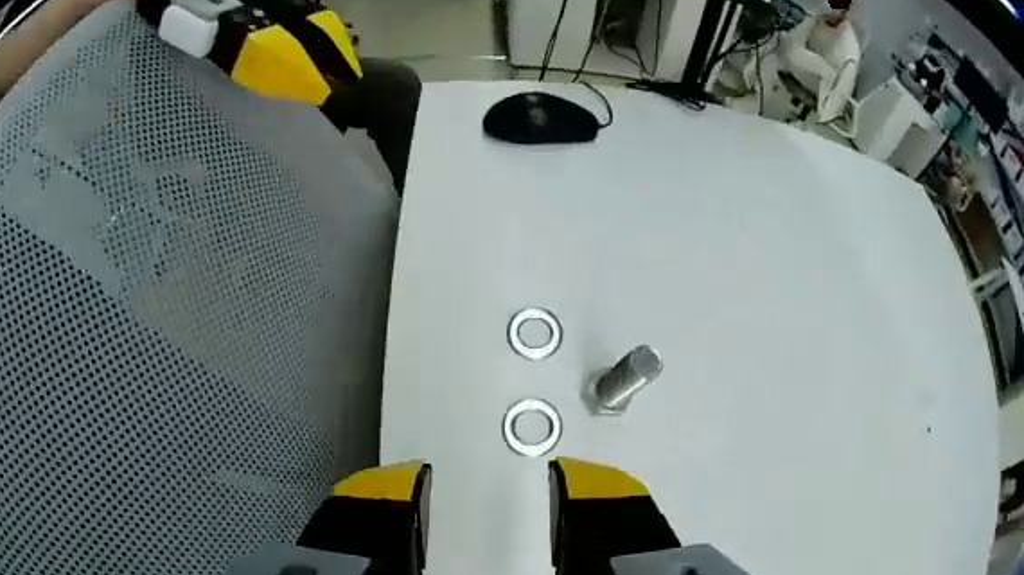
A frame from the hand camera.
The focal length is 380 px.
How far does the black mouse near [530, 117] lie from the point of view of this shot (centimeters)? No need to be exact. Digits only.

32

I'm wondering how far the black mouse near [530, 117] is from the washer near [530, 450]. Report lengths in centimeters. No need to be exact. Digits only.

28

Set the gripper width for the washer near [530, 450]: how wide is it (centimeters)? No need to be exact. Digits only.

3

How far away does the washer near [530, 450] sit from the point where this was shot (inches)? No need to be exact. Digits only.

8

